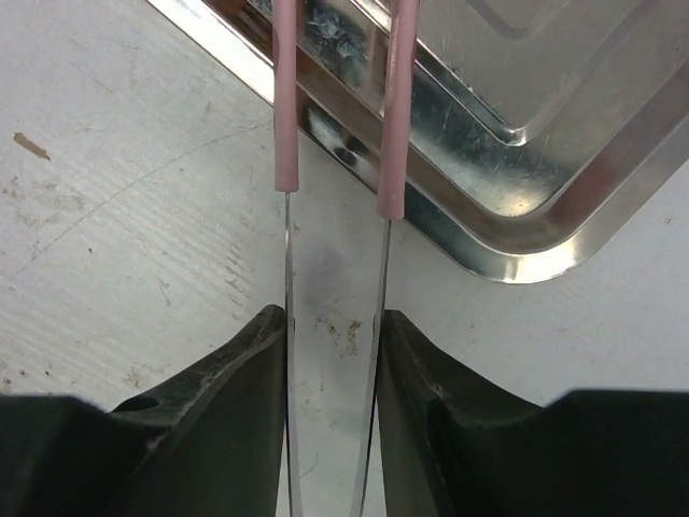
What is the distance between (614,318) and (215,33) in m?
0.18

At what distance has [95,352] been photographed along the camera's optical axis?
0.17 meters

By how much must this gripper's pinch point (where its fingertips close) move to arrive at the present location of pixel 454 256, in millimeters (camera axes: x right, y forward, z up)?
(42, 13, 19)

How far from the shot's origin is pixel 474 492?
47mm

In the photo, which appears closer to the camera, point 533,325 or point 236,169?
point 236,169

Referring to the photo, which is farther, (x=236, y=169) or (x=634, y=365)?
(x=634, y=365)

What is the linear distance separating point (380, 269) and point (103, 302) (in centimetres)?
10.0

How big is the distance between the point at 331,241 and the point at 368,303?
0.090ft

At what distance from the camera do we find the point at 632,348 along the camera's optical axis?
0.19 m

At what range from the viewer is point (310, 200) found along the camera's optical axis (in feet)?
0.53

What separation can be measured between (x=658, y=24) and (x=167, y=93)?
0.16m

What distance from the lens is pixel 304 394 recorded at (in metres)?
0.18

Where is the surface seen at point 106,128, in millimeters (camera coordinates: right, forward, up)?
(-78, 150, 42)

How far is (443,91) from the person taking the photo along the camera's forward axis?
0.503 ft

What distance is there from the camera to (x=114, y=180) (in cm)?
15.5

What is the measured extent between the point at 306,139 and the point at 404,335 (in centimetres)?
7.7

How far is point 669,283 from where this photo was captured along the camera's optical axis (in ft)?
0.59

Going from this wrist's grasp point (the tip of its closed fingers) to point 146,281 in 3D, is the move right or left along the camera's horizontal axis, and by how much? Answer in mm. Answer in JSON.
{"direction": "left", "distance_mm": 66}

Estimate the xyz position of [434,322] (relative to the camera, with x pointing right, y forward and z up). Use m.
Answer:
(0.034, 0.177, -0.024)

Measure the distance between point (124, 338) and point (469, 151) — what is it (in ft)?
0.46

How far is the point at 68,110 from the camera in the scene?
0.486 ft

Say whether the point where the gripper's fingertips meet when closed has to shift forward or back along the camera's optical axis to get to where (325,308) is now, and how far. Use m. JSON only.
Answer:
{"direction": "forward", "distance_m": 0.023}

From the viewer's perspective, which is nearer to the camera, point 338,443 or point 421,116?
point 421,116

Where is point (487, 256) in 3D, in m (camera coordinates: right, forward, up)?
(0.050, 0.164, 0.001)

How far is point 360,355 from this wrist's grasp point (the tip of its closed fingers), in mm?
37
